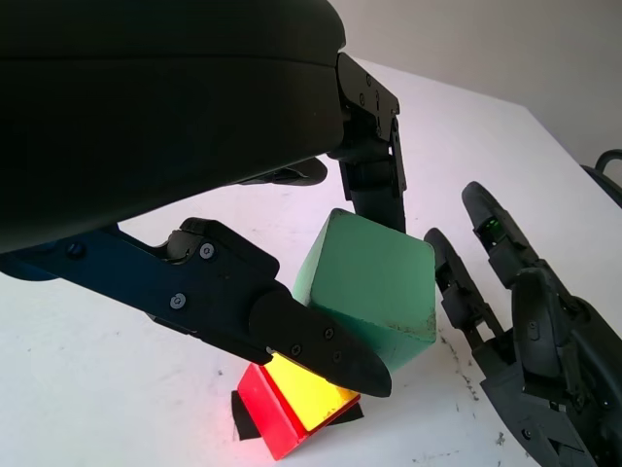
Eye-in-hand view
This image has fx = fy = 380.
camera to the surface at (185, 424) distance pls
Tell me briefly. Roughly 21.5 cm.
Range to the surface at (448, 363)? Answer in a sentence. That's 29.9 cm.
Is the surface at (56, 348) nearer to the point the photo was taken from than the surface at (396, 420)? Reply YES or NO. YES.
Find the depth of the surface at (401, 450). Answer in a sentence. That's 24.6 cm.
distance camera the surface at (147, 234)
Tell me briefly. Roughly 27.7 cm from the viewpoint.
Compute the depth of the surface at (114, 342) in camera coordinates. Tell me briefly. Somewhere near 22.5 cm.
